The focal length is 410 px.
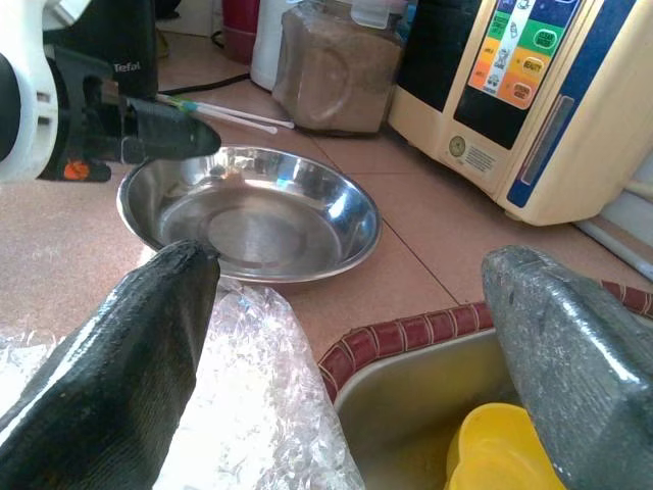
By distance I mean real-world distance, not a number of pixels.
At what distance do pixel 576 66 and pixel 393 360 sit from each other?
242mm

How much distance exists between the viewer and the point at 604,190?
353 mm

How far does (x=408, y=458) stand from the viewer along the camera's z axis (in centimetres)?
31.2

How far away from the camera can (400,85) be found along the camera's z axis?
0.451 m

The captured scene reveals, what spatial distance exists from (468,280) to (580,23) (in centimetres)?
19.4

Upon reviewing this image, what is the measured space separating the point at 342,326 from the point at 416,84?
29.9 centimetres

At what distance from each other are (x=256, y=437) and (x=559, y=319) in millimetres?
99

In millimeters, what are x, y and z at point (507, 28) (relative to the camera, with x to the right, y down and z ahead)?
(145, -171, 328)

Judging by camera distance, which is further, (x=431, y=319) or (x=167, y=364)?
(x=431, y=319)

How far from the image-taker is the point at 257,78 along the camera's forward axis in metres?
0.555

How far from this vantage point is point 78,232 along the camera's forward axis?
0.256 meters

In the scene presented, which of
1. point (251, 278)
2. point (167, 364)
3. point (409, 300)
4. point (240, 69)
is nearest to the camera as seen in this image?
point (167, 364)

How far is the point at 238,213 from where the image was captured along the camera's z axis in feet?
0.996

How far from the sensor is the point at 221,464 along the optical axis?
0.411 feet

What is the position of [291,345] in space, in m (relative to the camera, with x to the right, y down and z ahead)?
(-0.014, 0.041, 0.156)

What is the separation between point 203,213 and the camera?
29.4 centimetres

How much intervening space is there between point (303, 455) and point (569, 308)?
9.2cm

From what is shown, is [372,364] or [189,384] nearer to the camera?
[189,384]

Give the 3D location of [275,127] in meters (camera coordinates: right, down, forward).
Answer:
(-0.058, -0.126, 0.457)

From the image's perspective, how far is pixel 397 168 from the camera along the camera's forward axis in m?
0.429

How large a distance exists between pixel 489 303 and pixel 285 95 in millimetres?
418

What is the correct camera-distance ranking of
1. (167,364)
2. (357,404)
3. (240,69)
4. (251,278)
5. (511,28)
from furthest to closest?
(240,69) > (511,28) > (357,404) > (251,278) > (167,364)

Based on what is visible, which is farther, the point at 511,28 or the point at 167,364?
the point at 511,28
